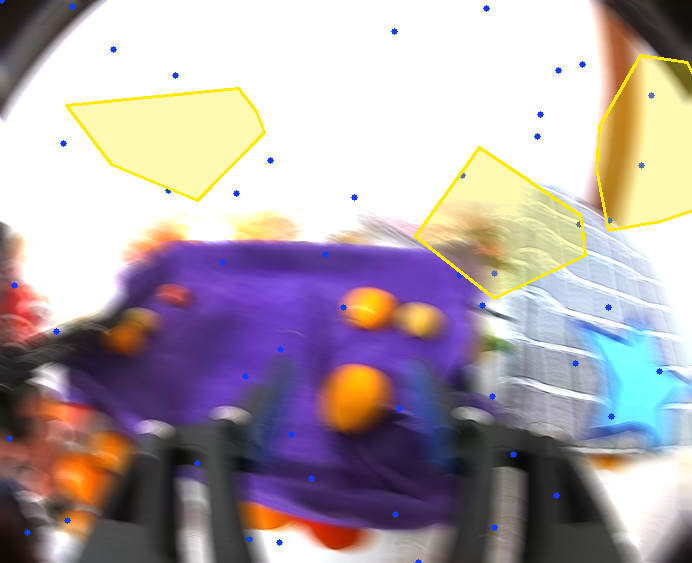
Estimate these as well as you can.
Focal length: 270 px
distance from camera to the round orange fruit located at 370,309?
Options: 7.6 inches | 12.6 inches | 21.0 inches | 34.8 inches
7.6 inches
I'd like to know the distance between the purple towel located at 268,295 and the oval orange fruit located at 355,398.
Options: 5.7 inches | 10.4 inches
5.7 inches
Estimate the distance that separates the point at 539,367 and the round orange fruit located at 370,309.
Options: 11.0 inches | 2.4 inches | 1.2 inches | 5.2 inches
5.2 inches
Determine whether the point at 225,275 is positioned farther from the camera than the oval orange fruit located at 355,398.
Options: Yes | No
Yes
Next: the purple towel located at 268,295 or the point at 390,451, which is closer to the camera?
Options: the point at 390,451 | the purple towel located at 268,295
the point at 390,451
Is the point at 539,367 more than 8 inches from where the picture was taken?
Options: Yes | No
No
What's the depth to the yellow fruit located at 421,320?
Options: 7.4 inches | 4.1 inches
7.4 inches
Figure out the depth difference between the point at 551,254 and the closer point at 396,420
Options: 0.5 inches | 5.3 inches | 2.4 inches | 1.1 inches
2.4 inches
